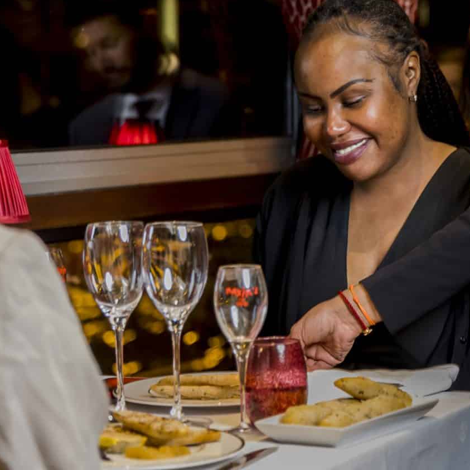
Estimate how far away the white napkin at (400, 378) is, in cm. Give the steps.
Edges: (307, 386), (455, 380)
True size ≈ 22.1 cm
Apparent size = √((455 - 307)² + (386 - 380)²) = 148 px
Focal length ≈ 1250 px
Distance from the camera = focal length × true size / apparent size = 1250 × 22.1 / 148 = 186.7 cm
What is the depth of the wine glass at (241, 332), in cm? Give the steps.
Edges: (240, 263), (240, 432)
True size ≈ 22.7 cm
Apparent size = 432 - 263 = 169 px
Distance from the camera = focal length × true size / apparent size = 1250 × 22.7 / 169 = 167.9 cm
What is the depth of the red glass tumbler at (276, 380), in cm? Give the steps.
Edges: (275, 337), (275, 415)
True size ≈ 10.3 cm
Apparent size = 415 - 337 = 78 px
Distance from the camera = focal length × true size / apparent size = 1250 × 10.3 / 78 = 165.1 cm
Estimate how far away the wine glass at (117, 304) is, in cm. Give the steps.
Edges: (119, 220), (116, 410)
True size ≈ 26.0 cm
Apparent size = √((119 - 116)² + (410 - 220)²) = 190 px
Distance from the camera = focal length × true size / apparent size = 1250 × 26.0 / 190 = 171.1 cm
